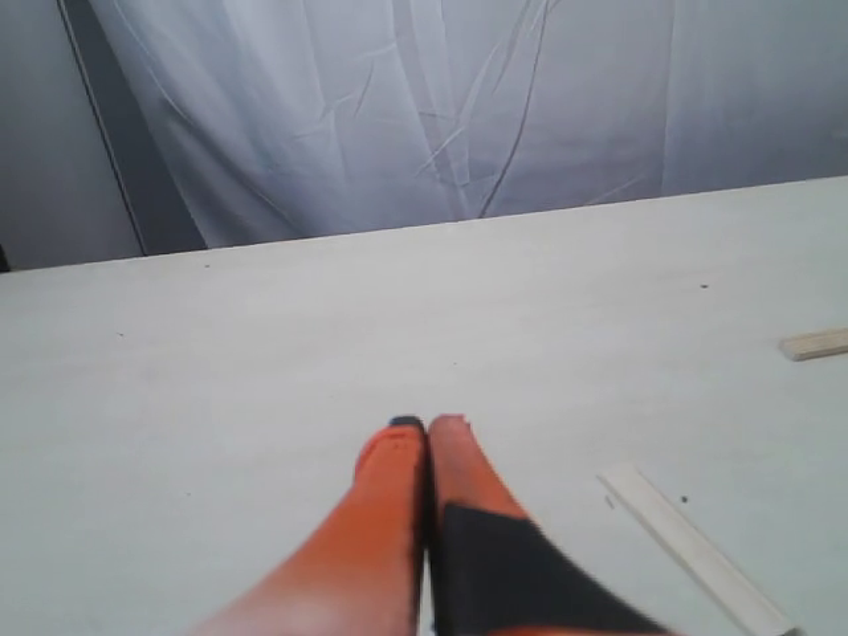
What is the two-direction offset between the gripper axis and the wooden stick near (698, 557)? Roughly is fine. right by 13 centimeters; down by 16 centimeters
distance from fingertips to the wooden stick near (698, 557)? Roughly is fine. roughly 26 centimeters
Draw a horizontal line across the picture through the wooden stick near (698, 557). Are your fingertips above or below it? above
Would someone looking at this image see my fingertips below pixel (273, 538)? no
